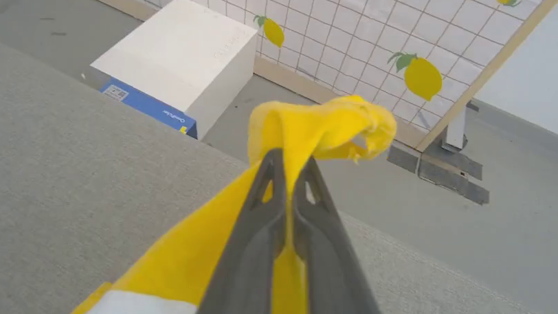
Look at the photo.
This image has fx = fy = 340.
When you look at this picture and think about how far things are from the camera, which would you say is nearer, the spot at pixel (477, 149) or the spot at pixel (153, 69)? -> the spot at pixel (153, 69)
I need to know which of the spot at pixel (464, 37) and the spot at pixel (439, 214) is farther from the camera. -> the spot at pixel (439, 214)
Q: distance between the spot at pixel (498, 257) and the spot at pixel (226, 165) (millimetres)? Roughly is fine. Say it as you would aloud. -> six hundred eighty-seven millimetres
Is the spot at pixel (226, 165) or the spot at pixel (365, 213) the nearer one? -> the spot at pixel (226, 165)
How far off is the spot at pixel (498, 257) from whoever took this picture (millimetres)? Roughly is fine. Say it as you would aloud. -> seven hundred thirty-six millimetres
